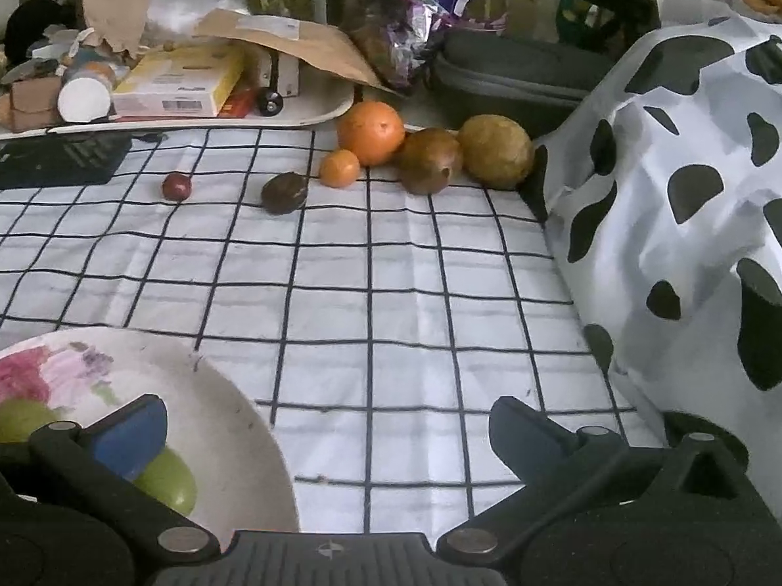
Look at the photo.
### I'd like the distance from the camera to the floral plate. A rough figure will do.
20 centimetres

### width of the brown fruit seen at (428, 160)? A rough figure will do.
5 centimetres

### Verify: width of the dark fruit seen at (284, 193) > 1.5 centimetres? True or false?
True

### Which is the closer of the two, the dark case or the spotted cloth?
The spotted cloth

